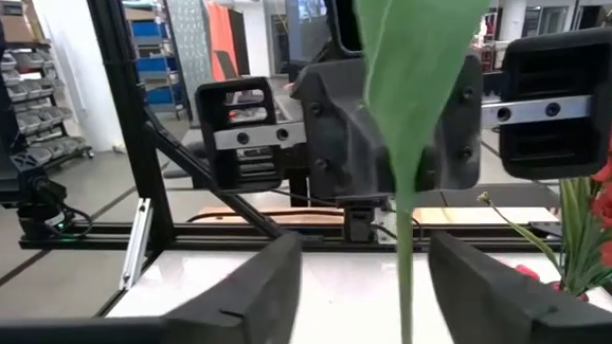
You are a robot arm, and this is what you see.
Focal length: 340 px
[request] How far is the leaf at [416, 29] from where the picture was taken?
A. 0.32 m
B. 0.04 m
C. 0.08 m
D. 0.16 m
[reply] C
[request] Q: in the gripper's frame, how should the end effector translate to align with the leaf at [416, 29]?
A. right 0.01 m, then down 0.06 m
B. right 0.01 m, then up 0.06 m
[reply] B
